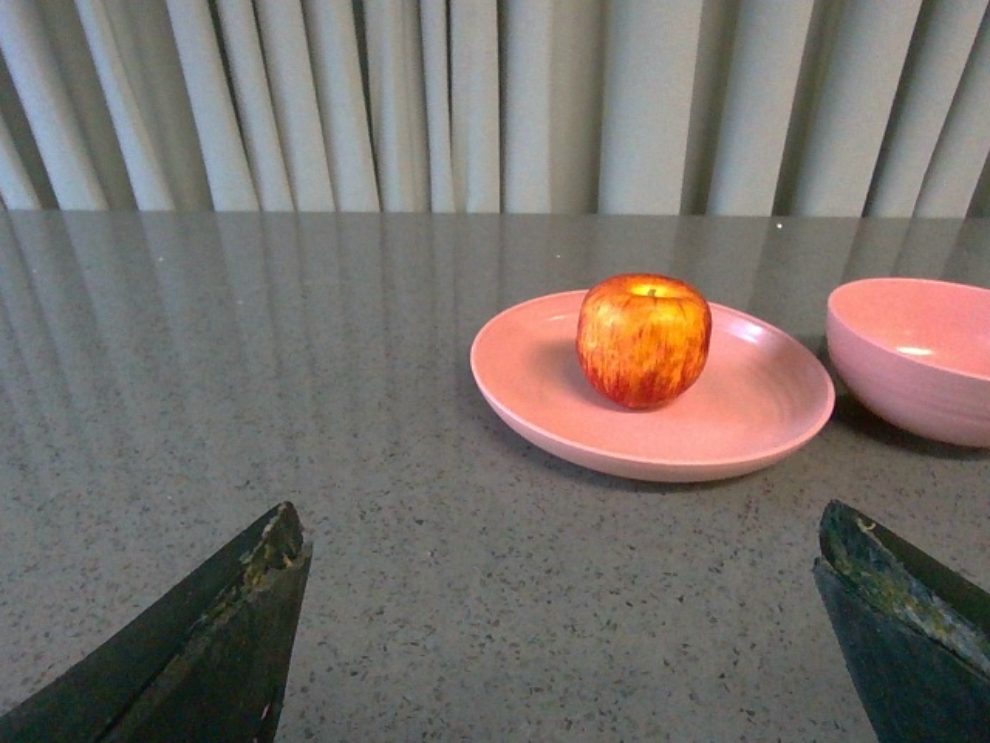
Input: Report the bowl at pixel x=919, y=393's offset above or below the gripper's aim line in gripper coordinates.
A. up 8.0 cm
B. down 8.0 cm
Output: B
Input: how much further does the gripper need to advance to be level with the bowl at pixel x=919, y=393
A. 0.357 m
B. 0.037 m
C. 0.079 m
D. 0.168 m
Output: D
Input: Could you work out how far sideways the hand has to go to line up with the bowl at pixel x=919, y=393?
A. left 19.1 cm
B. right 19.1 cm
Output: B
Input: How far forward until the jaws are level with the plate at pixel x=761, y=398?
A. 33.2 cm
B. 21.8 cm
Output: B
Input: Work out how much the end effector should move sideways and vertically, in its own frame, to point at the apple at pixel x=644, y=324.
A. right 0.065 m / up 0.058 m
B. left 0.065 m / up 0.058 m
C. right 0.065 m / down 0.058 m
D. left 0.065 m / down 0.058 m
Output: C
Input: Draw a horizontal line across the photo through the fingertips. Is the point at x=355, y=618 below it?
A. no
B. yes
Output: B
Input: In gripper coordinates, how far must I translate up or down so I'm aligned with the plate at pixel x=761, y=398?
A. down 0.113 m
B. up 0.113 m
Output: A
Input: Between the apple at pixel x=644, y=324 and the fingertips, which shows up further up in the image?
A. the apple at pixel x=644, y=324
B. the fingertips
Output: A
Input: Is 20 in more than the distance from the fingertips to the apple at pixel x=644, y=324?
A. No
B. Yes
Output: B
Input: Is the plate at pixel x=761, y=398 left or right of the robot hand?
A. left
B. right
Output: B
